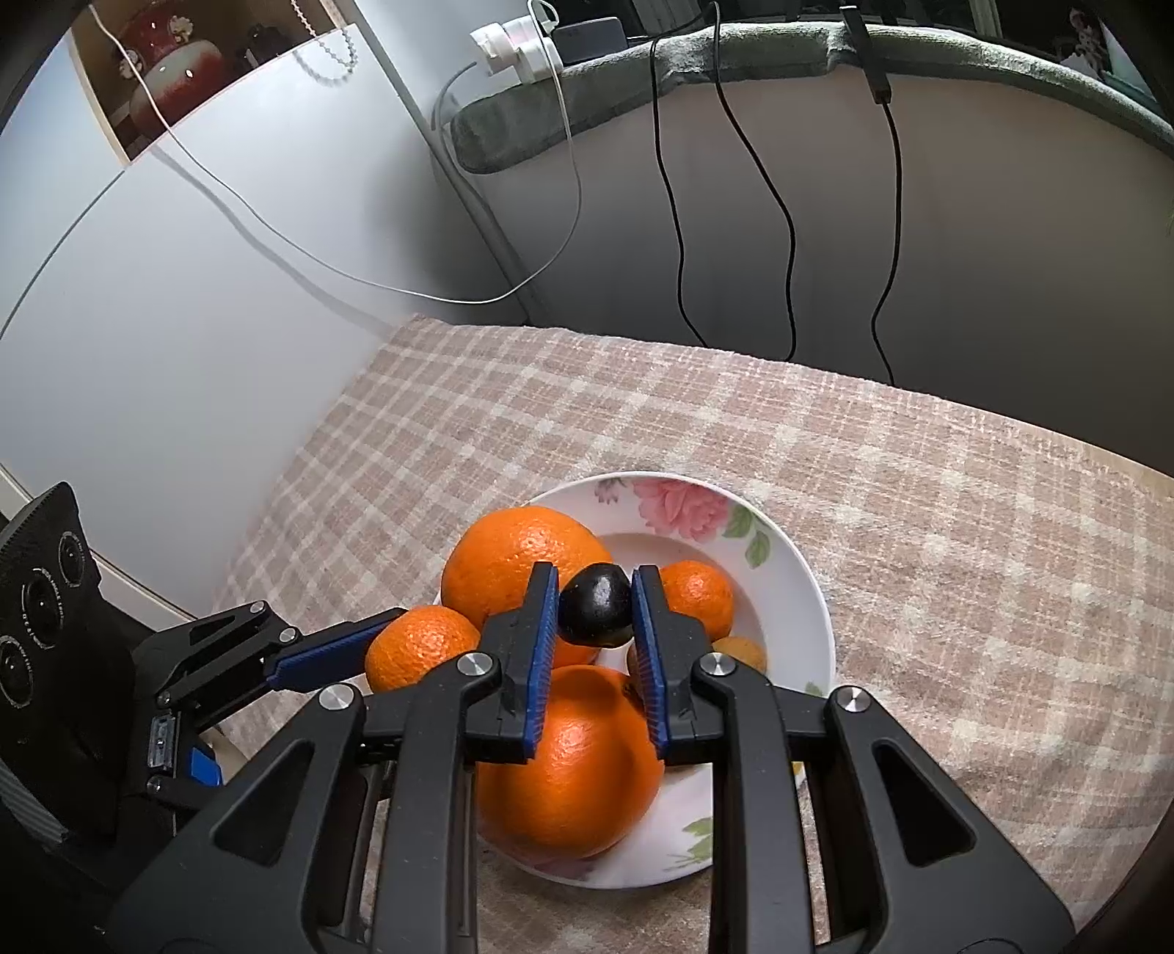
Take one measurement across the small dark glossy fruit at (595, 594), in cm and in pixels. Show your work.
Actual size ≈ 2.4 cm
Opposite edges: (595, 563), (595, 648)
Size in the image = 648 − 563 = 85 px
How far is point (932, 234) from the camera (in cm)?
21.6
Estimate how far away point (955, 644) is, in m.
0.131
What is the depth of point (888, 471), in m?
0.191
